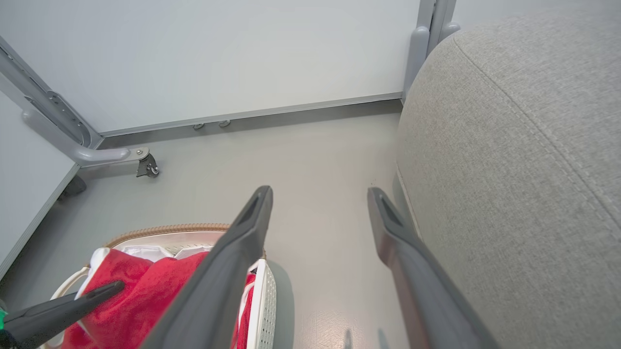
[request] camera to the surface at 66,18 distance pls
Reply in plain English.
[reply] 19.0 inches from the camera.
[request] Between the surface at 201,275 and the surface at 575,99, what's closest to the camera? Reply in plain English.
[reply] The surface at 201,275 sits closer.
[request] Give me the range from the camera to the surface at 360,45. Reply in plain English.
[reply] 21.6 inches, roughly.
